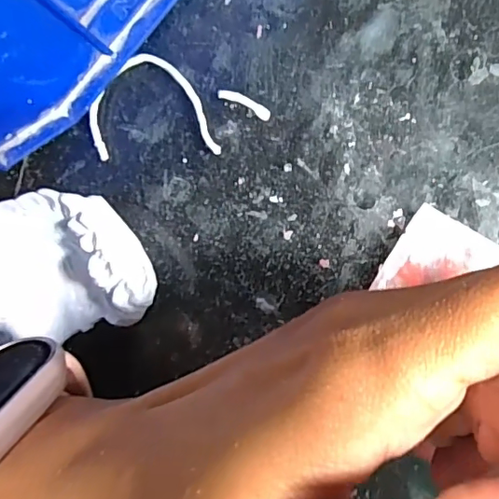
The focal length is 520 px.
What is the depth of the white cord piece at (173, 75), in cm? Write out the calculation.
Edge pixels: (88, 111), (204, 111)
True size ≈ 4.5 cm
Apparent size = 204 - 88 = 116 px
Depth = focal length × true size / apparent size = 520 × 4.5 / 116 = 20.2 cm
